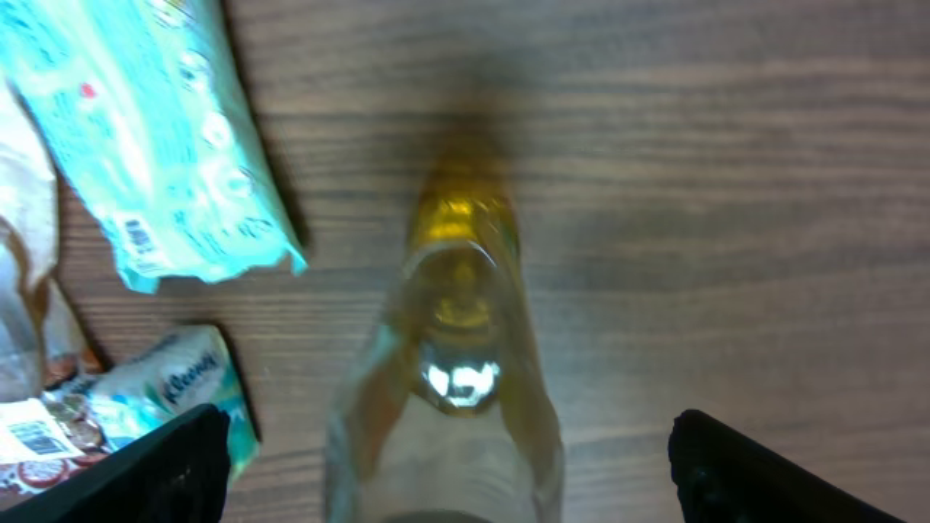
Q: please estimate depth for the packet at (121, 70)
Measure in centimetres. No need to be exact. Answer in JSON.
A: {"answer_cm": 16}
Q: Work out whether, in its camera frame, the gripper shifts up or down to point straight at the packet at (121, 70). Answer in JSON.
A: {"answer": "up"}
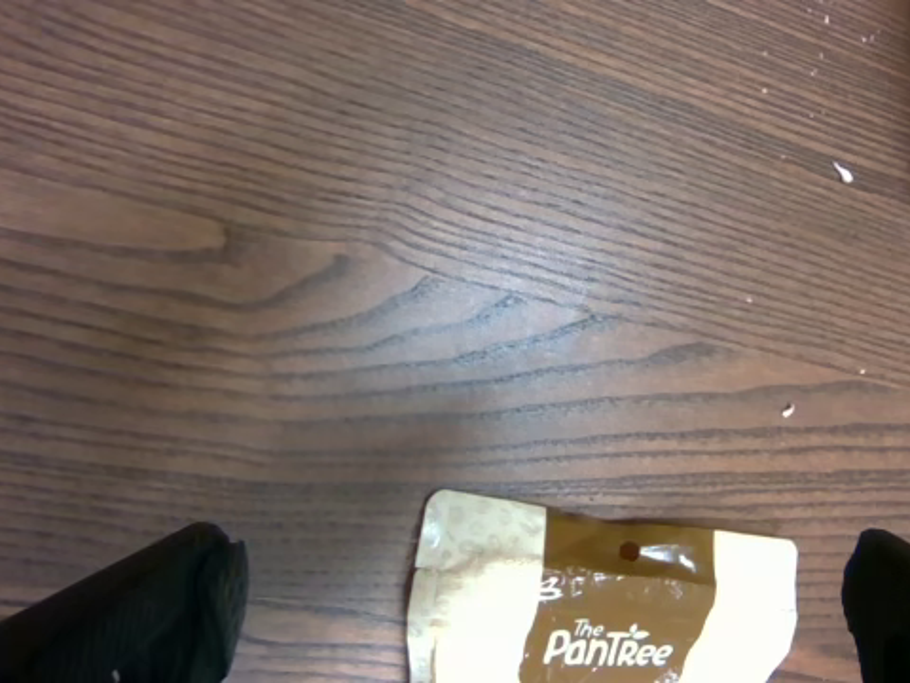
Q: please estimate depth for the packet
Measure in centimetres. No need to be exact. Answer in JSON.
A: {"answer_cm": 22}
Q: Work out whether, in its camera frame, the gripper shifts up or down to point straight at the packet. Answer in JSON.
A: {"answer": "down"}
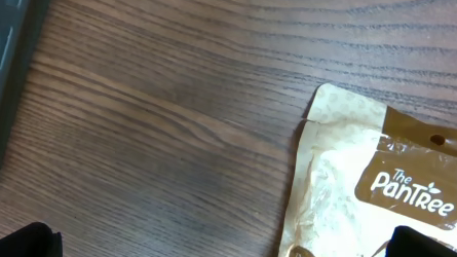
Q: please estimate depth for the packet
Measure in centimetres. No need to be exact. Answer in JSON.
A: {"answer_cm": 20}
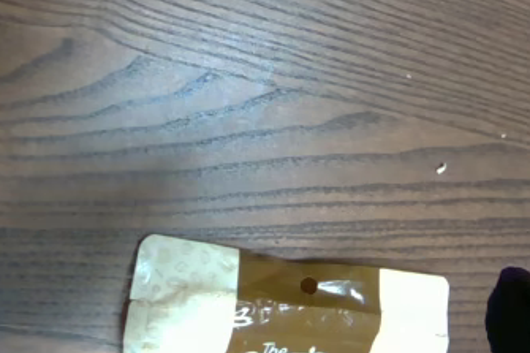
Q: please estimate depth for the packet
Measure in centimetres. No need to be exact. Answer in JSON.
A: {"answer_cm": 22}
